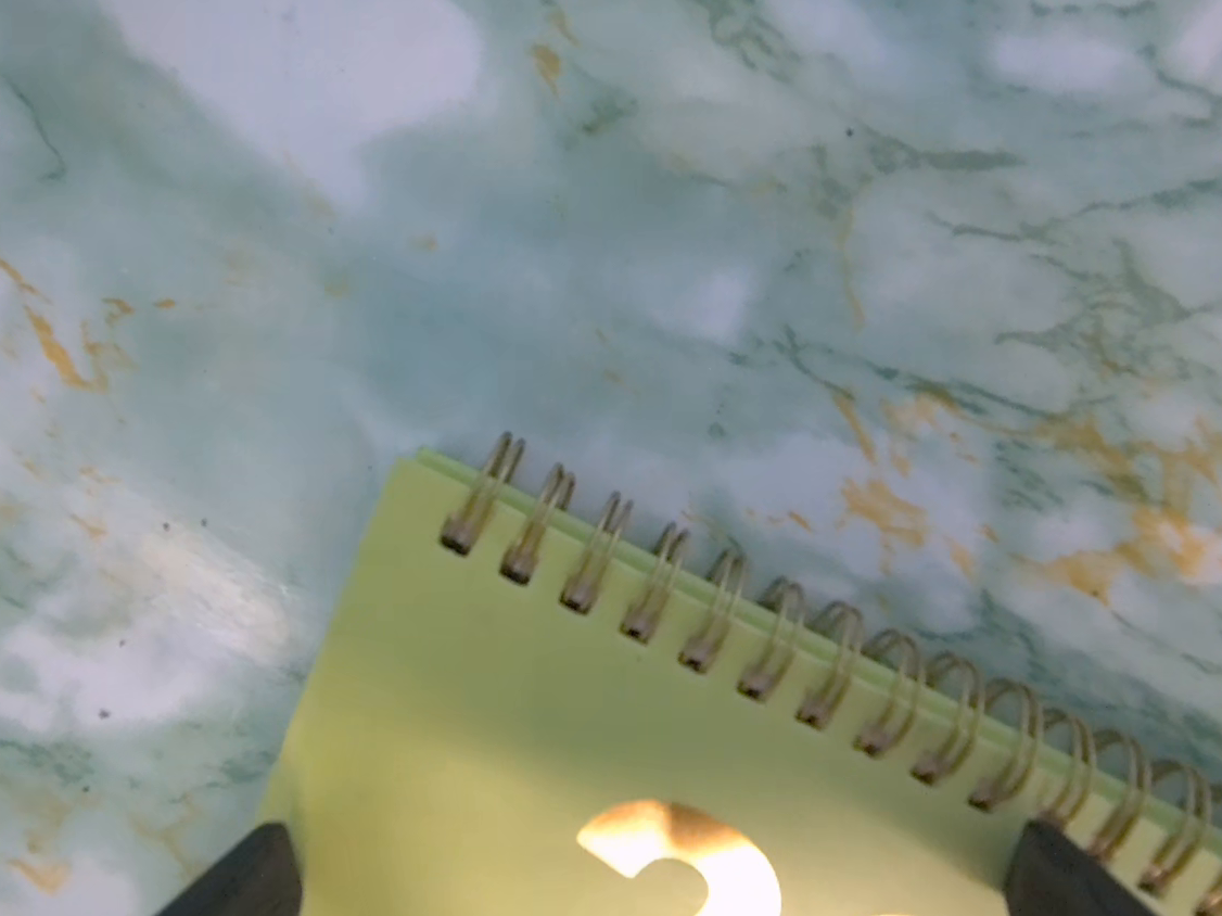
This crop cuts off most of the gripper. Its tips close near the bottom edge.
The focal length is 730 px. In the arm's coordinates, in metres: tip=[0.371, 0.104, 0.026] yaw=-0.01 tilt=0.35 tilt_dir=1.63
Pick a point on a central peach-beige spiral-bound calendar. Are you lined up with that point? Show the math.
Central peach-beige spiral-bound calendar: at (656, 813)
Spot straight below the gripper: (638, 831)
Offset right in the picture ≈ 0.003 m
Offset up in the picture ≈ 0.002 m
Picture right, in the arm's axes = (cos(yaw), sin(yaw)) = (cos(-0.01), sin(-0.01)) = (1.000, -0.010)
Picture up, in the arm's axes = (-sin(yaw), cos(yaw)) = (0.010, 1.000)
Move = offset right × picture right + offset up × picture up = 0.003 × (1.000, -0.010) + 0.002 × (0.010, 1.000) = (0.003, 0.002) m
New position = tip + move = (0.371, 0.104) + (0.003, 0.002) = (0.374, 0.106) m
Distance to move = √(0.003² + 0.002²) = 0.004 m
Lined up (within 0.02 m)? 0.004 < 0.02, so yes
